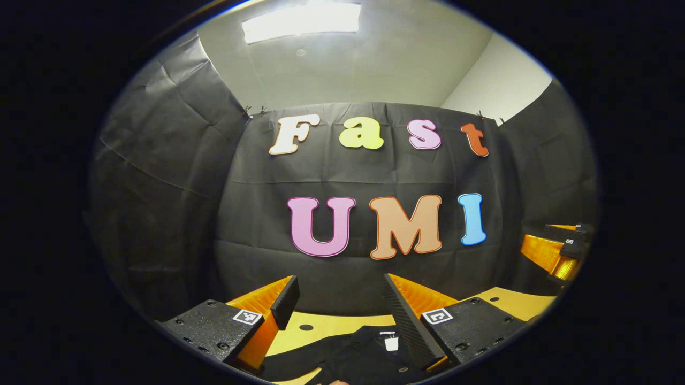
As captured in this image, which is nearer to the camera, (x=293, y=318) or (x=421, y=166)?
(x=293, y=318)

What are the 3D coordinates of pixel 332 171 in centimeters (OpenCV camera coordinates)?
(-4.8, -12.4, 79.4)

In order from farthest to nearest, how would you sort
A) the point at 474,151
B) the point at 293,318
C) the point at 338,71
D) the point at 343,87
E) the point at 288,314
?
the point at 343,87, the point at 338,71, the point at 474,151, the point at 293,318, the point at 288,314

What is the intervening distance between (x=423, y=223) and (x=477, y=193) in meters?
0.314

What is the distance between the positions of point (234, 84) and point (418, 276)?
2727 mm

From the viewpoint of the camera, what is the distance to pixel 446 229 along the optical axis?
62.2cm

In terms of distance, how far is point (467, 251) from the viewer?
1.811 feet

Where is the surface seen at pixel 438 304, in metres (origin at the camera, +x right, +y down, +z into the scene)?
(0.062, 0.081, 0.074)

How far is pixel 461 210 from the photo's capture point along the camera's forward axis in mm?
611

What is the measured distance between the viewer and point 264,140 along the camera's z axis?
36.13 inches

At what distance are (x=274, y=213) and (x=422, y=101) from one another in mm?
2058

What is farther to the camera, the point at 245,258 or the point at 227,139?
the point at 227,139

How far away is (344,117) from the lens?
917mm

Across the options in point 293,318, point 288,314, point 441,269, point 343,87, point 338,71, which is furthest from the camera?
point 343,87

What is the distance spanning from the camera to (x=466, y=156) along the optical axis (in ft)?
2.194

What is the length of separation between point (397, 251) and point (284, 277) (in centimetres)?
50.4

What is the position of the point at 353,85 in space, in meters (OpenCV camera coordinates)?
(0.126, -1.387, 1.536)

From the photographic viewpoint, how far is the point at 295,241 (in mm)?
685

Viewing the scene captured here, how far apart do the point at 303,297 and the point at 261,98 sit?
2369 millimetres

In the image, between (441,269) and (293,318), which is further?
(441,269)

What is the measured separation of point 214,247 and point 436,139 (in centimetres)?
132.7

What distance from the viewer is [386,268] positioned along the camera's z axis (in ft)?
2.048

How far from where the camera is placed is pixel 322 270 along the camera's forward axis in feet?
2.086
